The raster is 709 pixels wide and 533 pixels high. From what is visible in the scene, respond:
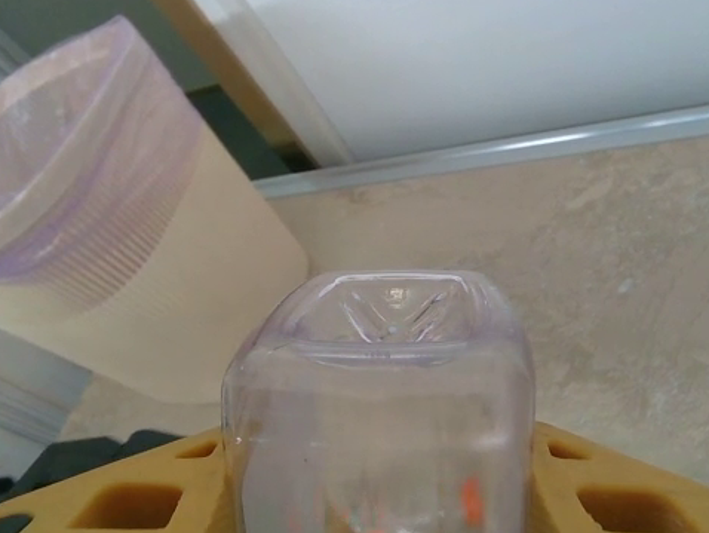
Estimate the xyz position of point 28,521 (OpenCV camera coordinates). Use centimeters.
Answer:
(-3.5, 2.8, 6.6)

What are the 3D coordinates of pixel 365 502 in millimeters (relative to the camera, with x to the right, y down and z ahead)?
(1, 29, 74)

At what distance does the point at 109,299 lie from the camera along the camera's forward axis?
0.43m

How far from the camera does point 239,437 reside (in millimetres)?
81

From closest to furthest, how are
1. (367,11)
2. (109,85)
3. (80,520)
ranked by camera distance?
(80,520)
(109,85)
(367,11)

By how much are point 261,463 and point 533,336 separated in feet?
1.43

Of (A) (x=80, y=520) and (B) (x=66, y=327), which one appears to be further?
(B) (x=66, y=327)

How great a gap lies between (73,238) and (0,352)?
0.43 meters

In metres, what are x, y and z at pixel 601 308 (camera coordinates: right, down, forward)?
(0.200, 0.034, 0.466)

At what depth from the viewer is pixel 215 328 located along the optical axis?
51.1 cm

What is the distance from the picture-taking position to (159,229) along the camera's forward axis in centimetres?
44.8

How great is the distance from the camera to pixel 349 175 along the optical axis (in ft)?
2.39

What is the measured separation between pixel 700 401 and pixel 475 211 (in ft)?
0.90

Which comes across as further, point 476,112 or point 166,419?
point 476,112

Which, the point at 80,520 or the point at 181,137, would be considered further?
the point at 181,137

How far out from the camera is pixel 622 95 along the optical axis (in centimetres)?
60.9

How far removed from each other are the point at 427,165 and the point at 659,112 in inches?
10.14

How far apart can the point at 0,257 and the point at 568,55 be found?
538mm

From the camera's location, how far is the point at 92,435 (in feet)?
2.24

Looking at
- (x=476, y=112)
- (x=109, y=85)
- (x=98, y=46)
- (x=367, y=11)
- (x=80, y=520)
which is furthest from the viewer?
(x=476, y=112)

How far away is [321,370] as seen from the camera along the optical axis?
0.08 metres

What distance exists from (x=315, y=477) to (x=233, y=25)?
70.7 centimetres

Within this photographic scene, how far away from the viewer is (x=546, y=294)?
0.50 m
